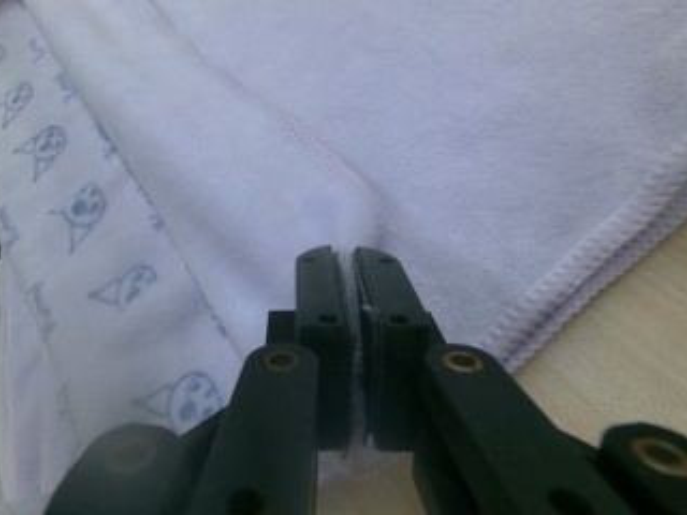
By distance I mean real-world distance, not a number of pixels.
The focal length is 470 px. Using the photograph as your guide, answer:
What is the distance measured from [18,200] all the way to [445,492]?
0.21 meters

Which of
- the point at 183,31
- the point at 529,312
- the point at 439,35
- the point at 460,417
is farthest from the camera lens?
the point at 183,31

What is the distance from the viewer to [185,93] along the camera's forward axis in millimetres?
181

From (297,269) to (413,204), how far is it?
56mm

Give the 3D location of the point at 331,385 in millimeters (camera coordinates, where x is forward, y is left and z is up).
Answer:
(79, 2, -22)

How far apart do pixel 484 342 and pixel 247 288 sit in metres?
0.07

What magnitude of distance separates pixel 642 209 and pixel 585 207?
0.01m

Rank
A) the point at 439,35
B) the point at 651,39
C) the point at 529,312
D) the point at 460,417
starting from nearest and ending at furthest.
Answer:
the point at 460,417
the point at 529,312
the point at 651,39
the point at 439,35

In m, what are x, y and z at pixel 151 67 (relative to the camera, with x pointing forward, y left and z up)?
(0.191, 0.082, 0.081)

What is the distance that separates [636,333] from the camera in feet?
0.42

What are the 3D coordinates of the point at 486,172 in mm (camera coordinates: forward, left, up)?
(136, -40, 24)

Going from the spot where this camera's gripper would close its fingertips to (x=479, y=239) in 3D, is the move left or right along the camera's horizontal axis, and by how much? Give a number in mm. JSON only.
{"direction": "right", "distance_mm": 37}

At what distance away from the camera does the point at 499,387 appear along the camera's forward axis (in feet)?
0.21

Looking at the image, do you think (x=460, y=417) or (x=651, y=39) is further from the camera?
(x=651, y=39)

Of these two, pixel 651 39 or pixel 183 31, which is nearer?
pixel 651 39

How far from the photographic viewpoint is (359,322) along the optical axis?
91 millimetres

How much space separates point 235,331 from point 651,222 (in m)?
0.10

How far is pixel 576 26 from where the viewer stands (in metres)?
0.15

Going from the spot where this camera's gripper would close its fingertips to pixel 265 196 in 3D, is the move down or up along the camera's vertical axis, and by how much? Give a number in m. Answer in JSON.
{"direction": "up", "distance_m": 0.026}

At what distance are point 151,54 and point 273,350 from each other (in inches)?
6.92

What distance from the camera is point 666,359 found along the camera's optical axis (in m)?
0.12

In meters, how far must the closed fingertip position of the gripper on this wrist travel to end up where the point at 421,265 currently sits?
0.03

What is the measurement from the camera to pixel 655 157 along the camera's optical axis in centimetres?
11.7

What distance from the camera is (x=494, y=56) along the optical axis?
0.15m

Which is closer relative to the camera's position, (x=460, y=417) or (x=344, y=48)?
(x=460, y=417)

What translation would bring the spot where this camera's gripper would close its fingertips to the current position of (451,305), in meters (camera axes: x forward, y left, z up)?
(0.007, -0.028, -0.006)

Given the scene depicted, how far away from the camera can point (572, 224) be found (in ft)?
0.39
